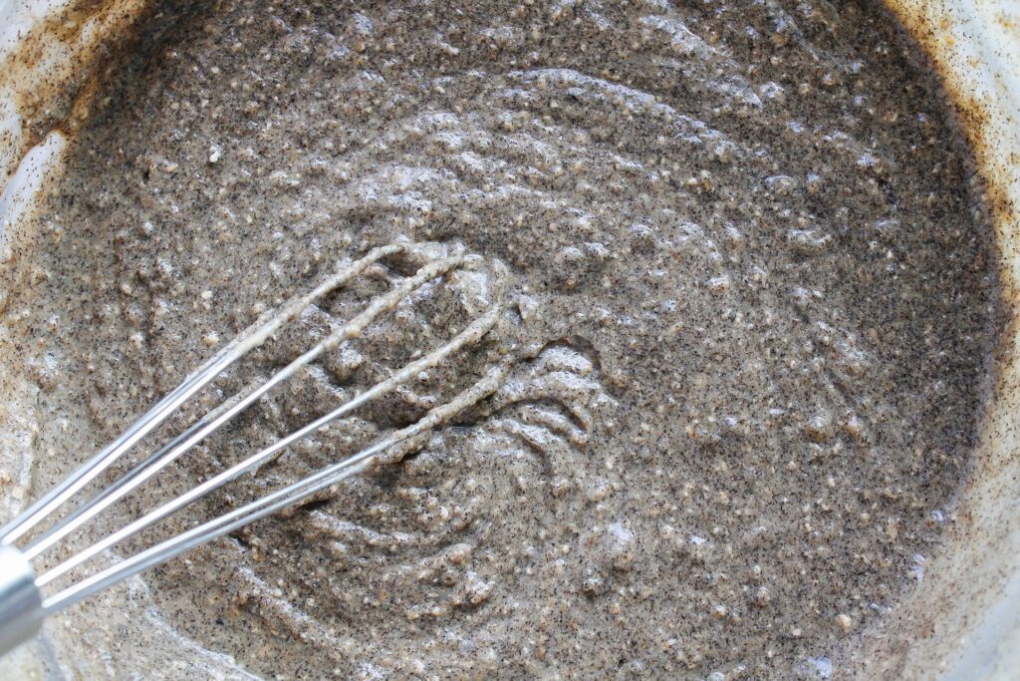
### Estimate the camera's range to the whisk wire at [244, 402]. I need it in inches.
The depth is 14.1 in.

